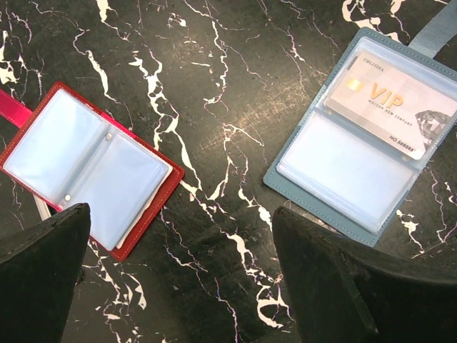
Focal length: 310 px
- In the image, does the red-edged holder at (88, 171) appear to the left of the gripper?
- yes
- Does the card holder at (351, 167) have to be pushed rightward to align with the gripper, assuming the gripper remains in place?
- no
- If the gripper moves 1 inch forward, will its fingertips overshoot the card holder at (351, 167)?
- no
